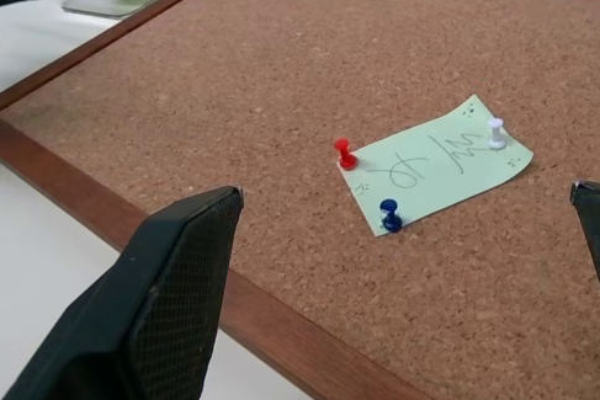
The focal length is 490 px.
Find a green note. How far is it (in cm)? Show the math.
Location: (434, 163)
Endpoints: (356, 201), (505, 131)
Apparent size = sqrt((505 - 356)^2 + (201 - 131)^2) = 165 px
True size: about 7.2 cm
Distance from the camera = focal length * true size / apparent size = 490 * 7.2 / 165 = 21.4 cm
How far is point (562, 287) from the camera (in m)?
0.164
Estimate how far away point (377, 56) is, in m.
0.280
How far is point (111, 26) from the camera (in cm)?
38.2
